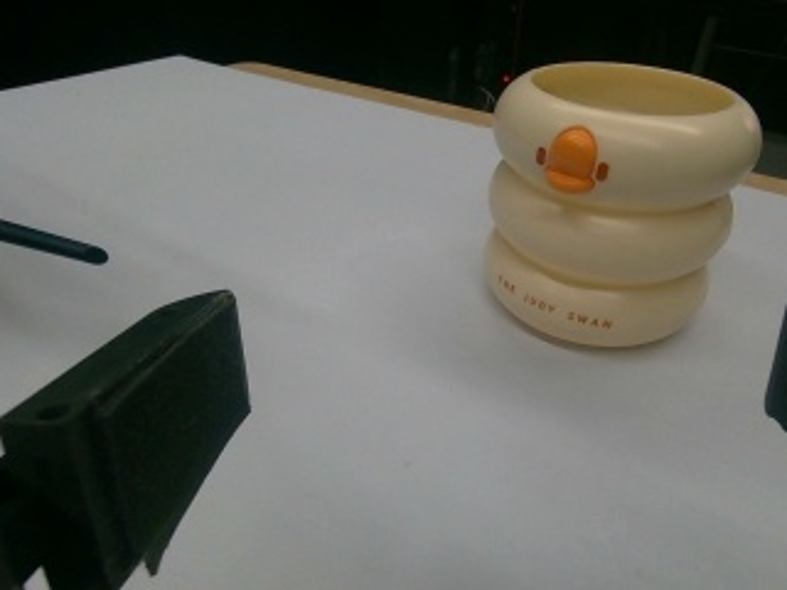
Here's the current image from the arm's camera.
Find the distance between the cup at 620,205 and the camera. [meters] 0.187
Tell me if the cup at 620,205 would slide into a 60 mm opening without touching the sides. No
